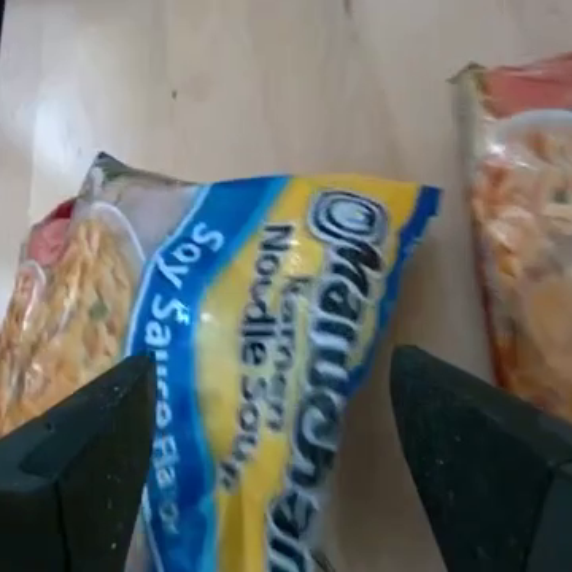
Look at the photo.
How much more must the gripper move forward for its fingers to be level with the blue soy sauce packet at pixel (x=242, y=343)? 0.9cm.
